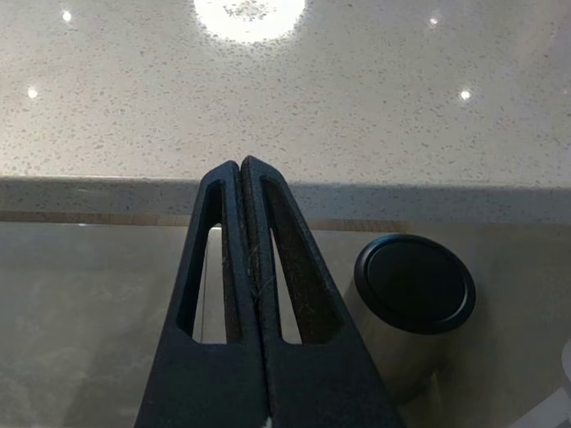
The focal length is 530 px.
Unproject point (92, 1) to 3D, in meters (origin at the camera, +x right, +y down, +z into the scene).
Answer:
(-0.188, -0.209, 0.486)

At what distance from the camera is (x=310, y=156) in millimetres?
373

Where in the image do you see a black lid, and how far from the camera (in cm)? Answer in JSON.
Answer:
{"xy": [413, 295], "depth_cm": 94.4}

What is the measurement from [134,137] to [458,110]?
0.798ft

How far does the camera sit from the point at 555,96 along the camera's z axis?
43.9 cm

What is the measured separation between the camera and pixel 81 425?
100.3cm

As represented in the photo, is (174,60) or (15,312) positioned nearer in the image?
(174,60)

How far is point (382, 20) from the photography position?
0.495 meters

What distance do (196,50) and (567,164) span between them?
0.292 m

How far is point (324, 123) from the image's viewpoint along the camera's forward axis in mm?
398

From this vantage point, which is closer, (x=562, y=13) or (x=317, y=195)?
(x=317, y=195)

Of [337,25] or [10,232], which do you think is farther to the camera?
[10,232]

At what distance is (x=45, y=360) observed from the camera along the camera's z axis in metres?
1.074

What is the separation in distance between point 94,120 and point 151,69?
0.247 feet

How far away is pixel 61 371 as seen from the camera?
1.064m

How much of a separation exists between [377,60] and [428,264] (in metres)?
0.601

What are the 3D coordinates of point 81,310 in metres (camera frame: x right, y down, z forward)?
(-0.467, 0.223, 1.155)

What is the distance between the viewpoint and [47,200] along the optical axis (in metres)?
0.351
